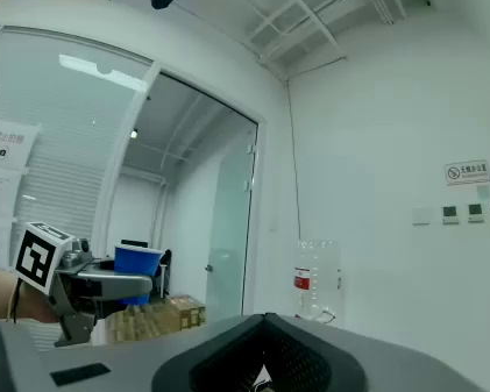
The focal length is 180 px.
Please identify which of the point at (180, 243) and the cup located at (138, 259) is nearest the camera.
The cup located at (138, 259).
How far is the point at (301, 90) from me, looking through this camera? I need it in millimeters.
1588 mm.
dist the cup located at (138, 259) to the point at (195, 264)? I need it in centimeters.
252.7 cm.
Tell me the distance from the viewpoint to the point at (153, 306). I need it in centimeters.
266.7 cm.
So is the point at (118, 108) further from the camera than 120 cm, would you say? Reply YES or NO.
NO.
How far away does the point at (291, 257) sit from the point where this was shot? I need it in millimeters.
1199 mm.
